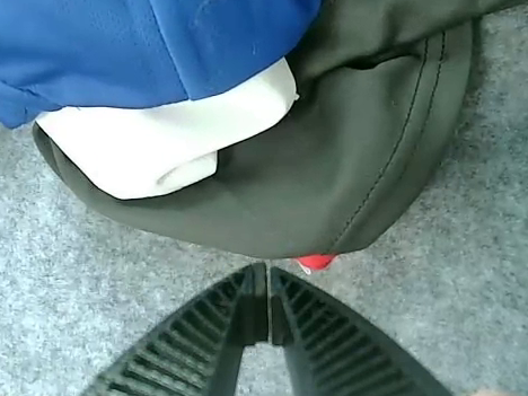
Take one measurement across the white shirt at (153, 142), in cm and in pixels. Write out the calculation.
Actual span ≈ 8.4 cm
Edges: (72, 161), (286, 112)
Span in the image = √((286 - 72)² + (161 - 112)²) = 220 px
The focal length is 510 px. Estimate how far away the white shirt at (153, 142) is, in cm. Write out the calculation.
Distance from the camera = focal length × actual span / span in the image = 510 × 8.4 / 220 = 19.5 cm
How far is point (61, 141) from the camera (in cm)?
19.1
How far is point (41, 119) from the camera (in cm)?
18.9
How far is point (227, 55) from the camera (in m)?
0.15
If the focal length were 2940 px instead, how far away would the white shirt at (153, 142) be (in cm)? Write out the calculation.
Distance from the camera = focal length × actual span / span in the image = 2940 × 8.4 / 220 = 112.3 cm
